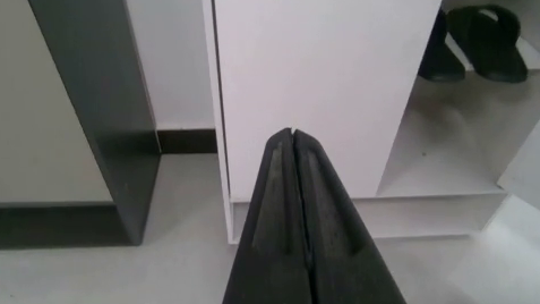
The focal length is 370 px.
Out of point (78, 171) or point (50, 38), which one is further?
point (78, 171)

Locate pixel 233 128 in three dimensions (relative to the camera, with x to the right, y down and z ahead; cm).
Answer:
(-4.3, -2.7, 43.6)

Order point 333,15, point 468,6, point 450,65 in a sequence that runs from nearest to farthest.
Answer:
point 333,15, point 450,65, point 468,6

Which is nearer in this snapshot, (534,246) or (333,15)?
(333,15)

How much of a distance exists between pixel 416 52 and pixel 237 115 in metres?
0.20

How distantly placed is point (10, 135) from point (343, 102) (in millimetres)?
391

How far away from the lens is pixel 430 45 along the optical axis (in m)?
0.47

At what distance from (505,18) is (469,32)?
0.04 meters

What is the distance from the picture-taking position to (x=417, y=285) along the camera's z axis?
1.906ft

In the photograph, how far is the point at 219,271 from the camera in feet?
1.92

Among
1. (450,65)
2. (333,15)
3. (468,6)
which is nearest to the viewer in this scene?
(333,15)

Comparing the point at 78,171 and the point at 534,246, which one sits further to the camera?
the point at 534,246

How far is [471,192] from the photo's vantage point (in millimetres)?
554

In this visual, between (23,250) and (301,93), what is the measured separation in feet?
1.74

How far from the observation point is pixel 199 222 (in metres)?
0.65

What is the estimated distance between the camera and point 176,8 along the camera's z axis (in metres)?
0.58

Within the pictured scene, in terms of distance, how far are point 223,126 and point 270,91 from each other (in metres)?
0.08

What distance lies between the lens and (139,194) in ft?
2.01

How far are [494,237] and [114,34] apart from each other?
698 mm

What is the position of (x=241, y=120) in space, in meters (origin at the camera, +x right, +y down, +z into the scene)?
(-0.033, -0.036, 0.429)

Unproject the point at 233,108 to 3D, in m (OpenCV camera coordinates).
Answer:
(-0.041, -0.049, 0.417)

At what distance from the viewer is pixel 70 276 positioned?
22.34 inches

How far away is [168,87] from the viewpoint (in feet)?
2.21
